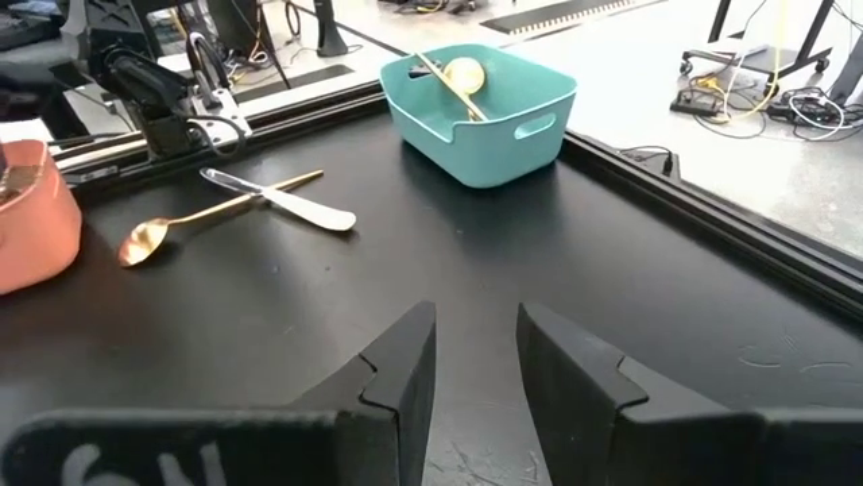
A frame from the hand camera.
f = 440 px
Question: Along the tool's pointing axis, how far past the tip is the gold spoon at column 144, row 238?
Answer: The gold spoon at column 144, row 238: 10.8 in.

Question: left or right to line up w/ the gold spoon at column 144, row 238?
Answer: Easy: left.

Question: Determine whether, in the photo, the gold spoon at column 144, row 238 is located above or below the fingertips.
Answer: The gold spoon at column 144, row 238 appears above the fingertips in the photo.

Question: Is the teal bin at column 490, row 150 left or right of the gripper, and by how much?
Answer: It's 1.4 in to the right.

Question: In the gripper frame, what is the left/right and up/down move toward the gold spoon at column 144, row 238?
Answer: Move the gripper 10.9 in to the left and 3.0 in down.

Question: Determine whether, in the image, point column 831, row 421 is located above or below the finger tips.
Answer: In the image, point column 831, row 421 is below the finger tips.

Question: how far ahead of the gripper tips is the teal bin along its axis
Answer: About 12.0 in, forward only.

